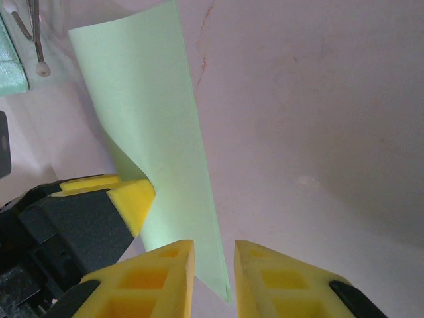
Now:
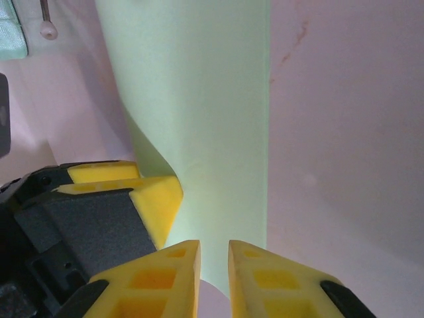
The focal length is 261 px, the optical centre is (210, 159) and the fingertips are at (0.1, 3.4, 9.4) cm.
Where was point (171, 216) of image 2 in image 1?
[145, 210]
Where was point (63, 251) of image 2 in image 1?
[58, 241]
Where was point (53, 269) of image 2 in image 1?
[51, 256]
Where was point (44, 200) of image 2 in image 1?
[40, 202]
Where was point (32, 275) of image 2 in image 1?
[35, 263]
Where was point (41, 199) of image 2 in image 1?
[38, 202]
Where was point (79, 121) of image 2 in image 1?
[75, 143]
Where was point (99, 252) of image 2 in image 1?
[86, 240]
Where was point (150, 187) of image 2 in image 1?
[125, 187]
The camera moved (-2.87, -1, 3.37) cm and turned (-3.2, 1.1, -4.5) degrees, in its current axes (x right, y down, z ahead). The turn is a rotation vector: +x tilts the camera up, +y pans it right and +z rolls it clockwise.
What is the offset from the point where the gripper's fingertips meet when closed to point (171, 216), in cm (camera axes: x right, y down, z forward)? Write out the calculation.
Match in image 1: (145, 210)
Lens distortion: small
Corrected for the turn = (145, 210) rotated by (3.2, -1.1, 4.5) degrees = (137, 190)
Shift in x = 137 - 171 = -34 px
Pixels from centre = 137 - 210 = -73 px
Depth = (focal length × move right - pixels from centre × move ahead) / shift = (261 × (-2.87) - (-73) × 3.37) / (-34) = (-749.07 - (-246.01)) / (-34) = -503.06 / (-34) = 14.8 cm
Right of the camera = (x - centre x) × depth / focal length = (171 - 210) × 14.8 / 261 = -2.2 cm
Down from the camera = (y - centre y) × depth / focal length = (216 - 159) × 14.8 / 261 = 3.2 cm
From the fingertips = (right, down, depth) - fingertips = (-2.2, 3.2, 14.8) - (0.1, 3.4, 9.4) = (-2.3, -0.2, 5.4) cm
Between the fingers? no
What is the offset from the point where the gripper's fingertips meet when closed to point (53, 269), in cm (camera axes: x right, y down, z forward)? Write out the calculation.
Match in image 1: (51, 256)
Lens distortion: small
Corrected for the turn = (51, 256) rotated by (3.2, -1.1, 4.5) degrees = (40, 228)
Shift in y = 228 - 269 = -41 px
Pixels from centre = 228 - 159 = 69 px
Depth = (focal length × move down - pixels from centre × move ahead) / shift = (261 × (-1) - 69 × 3.37) / (-41) = (-261 - 232.53) / (-41) = -493.53 / (-41) = 12.0 cm
Right of the camera = (x - centre x) × depth / focal length = (53 - 210) × 12.0 / 261 = -7.2 cm
Down from the camera = (y - centre y) × depth / focal length = (269 - 159) × 12.0 / 261 = 5.1 cm
From the fingertips = (right, down, depth) - fingertips = (-7.2, 5.1, 12.0) - (0.1, 3.4, 9.4) = (-7.3, 1.7, 2.6) cm
Between the fingers? no
